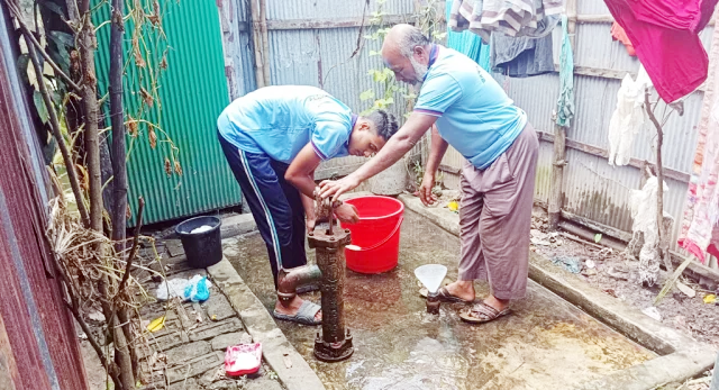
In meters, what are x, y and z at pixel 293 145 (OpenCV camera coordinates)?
(-0.46, -0.35, 3.65)

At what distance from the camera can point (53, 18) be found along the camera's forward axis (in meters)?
3.39

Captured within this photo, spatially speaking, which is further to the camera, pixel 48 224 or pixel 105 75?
pixel 105 75

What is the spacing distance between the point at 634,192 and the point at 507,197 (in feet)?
5.08

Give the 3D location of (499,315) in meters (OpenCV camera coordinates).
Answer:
(1.05, 0.90, 3.89)

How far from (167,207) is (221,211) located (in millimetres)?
642

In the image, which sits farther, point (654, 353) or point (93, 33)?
point (654, 353)

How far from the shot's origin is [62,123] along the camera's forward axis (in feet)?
10.1

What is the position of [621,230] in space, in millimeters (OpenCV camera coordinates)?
(2552, 350, 5051)

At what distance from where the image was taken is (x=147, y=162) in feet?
17.0

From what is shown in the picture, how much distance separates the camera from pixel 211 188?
18.4 ft

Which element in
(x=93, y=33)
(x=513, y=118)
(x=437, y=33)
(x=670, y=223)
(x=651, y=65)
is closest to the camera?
(x=93, y=33)

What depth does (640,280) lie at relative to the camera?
4.46 metres

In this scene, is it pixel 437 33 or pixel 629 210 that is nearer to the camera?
pixel 629 210

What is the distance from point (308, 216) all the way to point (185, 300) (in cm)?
116

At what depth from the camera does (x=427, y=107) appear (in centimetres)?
330

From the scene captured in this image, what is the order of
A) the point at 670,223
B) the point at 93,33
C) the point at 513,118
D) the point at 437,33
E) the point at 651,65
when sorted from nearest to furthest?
the point at 93,33, the point at 651,65, the point at 513,118, the point at 670,223, the point at 437,33

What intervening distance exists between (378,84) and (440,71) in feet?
11.7

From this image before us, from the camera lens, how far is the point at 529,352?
3.48 meters

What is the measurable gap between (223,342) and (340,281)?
0.95 m

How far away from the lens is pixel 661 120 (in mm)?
4449

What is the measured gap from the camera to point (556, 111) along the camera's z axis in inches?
209

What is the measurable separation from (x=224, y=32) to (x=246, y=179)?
2.41m
